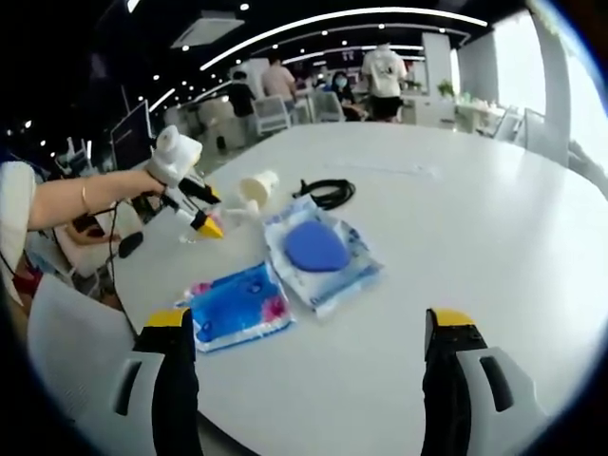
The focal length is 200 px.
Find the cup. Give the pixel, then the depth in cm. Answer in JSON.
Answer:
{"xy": [257, 186], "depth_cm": 38.4}

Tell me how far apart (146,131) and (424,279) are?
0.841 m

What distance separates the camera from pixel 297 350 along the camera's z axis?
180mm

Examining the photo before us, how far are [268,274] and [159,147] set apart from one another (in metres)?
0.229

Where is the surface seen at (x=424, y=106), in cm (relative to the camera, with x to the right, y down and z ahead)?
(163.2, -165.4, 214.2)

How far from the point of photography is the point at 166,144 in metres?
0.207

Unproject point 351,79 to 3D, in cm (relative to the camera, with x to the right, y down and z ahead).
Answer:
(64.7, -219.0, 242.6)

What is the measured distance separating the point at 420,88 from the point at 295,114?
321.1 cm

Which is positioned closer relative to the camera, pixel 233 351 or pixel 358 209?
pixel 233 351

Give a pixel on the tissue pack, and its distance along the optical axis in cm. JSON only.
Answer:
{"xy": [238, 306], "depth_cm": 22.1}

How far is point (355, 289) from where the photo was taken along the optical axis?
20.6cm

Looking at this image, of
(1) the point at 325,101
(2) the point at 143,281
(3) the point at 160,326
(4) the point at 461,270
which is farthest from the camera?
(1) the point at 325,101

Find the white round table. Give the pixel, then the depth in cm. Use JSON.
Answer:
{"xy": [456, 218], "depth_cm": 28.0}

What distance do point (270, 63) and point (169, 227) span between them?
316.8 cm

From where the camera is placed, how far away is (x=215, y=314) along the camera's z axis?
0.214m

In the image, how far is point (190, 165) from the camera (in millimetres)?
251

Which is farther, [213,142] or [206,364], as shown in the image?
[213,142]

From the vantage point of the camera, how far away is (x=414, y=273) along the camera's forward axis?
0.225m

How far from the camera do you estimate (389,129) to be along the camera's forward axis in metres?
0.766

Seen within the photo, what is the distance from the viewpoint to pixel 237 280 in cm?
24.7
